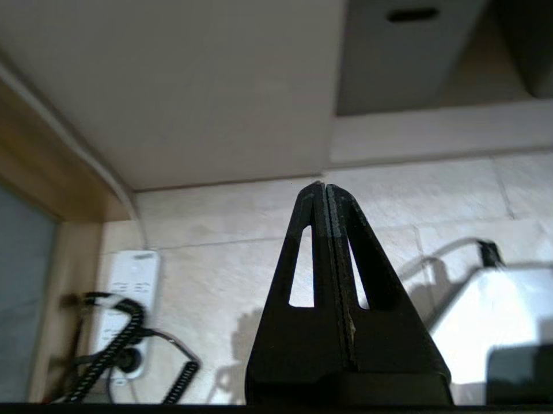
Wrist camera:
What's the distance to the surface at 440,111 from the camera position?
approx. 81.0 centimetres
What is the direct line distance between the surface at 154,219 and the surface at 545,188?
approx. 83.4 centimetres
how far is the surface at 440,111 from the surface at 242,349 in real life
approx. 65.3 centimetres
